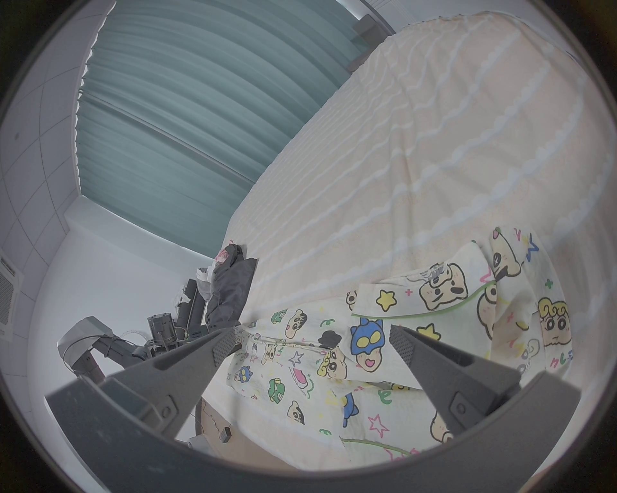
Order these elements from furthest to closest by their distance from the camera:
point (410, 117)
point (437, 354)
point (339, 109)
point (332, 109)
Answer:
point (332, 109), point (339, 109), point (410, 117), point (437, 354)

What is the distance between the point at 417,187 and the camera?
197 millimetres

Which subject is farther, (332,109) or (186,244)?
(186,244)

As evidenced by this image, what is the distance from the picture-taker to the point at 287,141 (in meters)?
1.322

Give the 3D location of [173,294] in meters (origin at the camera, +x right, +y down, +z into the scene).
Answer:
(-1.994, 0.698, 1.990)

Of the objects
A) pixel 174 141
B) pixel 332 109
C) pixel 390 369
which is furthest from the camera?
pixel 174 141

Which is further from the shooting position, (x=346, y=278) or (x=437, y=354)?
(x=346, y=278)

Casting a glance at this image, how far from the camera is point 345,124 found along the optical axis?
467mm

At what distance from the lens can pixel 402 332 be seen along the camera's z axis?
7.7cm

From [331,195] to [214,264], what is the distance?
589mm

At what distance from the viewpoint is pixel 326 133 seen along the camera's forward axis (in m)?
0.572

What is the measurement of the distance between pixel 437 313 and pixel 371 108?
52.7 cm

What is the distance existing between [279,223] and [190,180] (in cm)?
165.1

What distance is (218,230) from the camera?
210.0cm

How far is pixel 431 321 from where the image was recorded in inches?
4.46

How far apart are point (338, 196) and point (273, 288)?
0.255 metres

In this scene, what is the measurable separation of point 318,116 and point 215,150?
3.473ft

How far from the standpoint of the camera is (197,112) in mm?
993

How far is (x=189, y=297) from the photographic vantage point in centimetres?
203.0

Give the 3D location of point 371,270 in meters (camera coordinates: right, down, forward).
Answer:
(0.084, 0.032, 0.214)

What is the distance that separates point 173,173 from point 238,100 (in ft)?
3.403

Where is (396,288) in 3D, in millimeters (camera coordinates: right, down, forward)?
(91, 43, 159)

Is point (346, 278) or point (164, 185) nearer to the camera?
point (346, 278)
